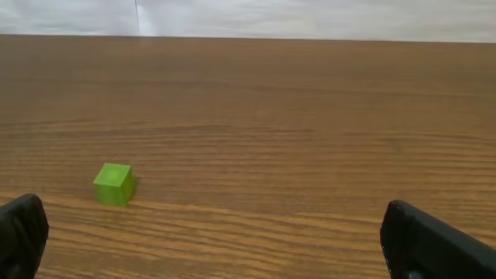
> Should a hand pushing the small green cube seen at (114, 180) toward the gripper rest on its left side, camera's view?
Yes
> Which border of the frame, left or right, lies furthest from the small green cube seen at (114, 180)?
Right
